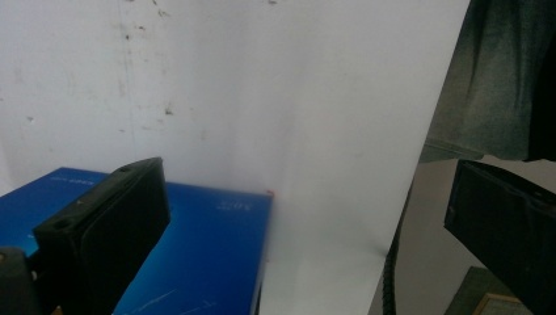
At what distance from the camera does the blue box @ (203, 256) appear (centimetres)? Roughly 23.0 centimetres from the viewpoint.
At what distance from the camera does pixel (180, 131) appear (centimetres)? Roughly 29.5 centimetres from the viewpoint.
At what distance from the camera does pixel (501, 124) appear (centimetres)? Roughly 36.0 centimetres from the viewpoint.
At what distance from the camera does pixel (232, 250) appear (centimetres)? Roughly 24.0 centimetres from the viewpoint.
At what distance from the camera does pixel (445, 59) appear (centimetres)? Roughly 25.0 centimetres from the viewpoint.
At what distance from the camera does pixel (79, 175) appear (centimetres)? Roughly 30.9 centimetres from the viewpoint.
